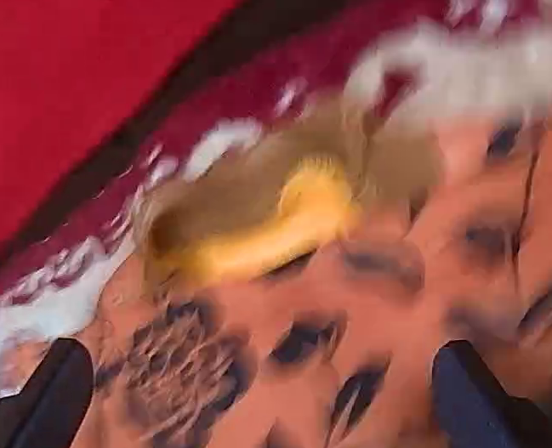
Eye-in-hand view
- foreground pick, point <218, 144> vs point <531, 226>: Point <531, 226>.
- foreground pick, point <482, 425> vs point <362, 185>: Point <482, 425>.
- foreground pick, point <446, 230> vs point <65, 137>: Point <446, 230>.
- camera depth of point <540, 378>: 4.5 inches.
